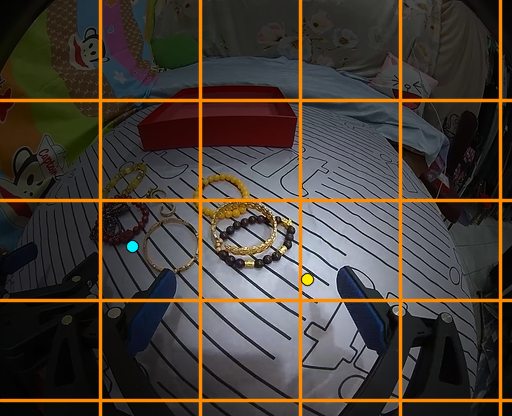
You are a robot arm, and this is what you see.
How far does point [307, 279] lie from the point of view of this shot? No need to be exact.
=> 154 millimetres.
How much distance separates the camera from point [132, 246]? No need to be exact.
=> 166 millimetres.
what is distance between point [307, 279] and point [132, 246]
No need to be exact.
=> 166 millimetres.
